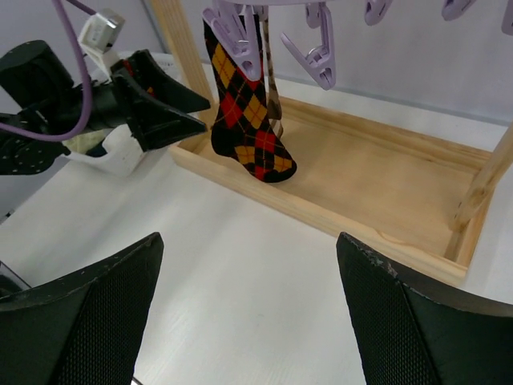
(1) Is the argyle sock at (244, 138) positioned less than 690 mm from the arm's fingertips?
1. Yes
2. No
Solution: 1
